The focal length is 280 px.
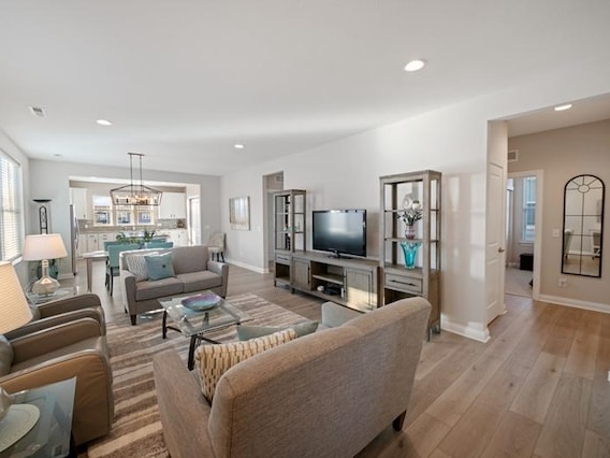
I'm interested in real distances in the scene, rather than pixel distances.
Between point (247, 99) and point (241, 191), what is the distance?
4.59 metres

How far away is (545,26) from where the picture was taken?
1.87 m

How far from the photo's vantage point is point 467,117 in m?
3.07

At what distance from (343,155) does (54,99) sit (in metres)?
3.64

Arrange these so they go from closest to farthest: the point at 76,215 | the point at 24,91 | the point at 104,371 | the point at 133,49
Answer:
the point at 104,371 < the point at 133,49 < the point at 24,91 < the point at 76,215

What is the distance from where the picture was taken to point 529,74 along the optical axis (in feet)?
8.30

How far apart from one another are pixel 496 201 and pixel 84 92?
4587mm

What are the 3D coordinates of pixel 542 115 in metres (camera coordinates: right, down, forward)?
(2.98, -1.42, 3.58)

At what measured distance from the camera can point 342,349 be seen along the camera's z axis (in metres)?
1.16

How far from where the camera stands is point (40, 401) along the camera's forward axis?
4.14ft

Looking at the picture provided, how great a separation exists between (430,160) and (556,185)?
8.03 ft

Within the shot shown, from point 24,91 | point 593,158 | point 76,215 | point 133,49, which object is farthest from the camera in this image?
point 76,215

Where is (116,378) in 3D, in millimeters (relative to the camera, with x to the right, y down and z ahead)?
(-1597, 1267, 2310)

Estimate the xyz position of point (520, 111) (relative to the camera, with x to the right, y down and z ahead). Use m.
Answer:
(2.07, -1.13, 2.74)

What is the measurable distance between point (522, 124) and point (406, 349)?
12.9ft

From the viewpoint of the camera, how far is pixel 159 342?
9.83 ft

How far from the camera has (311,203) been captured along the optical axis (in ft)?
16.9

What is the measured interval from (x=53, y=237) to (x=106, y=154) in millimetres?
3255

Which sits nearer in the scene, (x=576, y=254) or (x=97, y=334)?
(x=97, y=334)

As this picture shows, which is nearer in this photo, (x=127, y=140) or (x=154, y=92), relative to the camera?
(x=154, y=92)

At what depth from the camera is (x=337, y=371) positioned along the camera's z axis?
116 cm

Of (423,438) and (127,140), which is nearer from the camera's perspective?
(423,438)

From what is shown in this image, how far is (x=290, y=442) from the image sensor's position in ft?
3.53
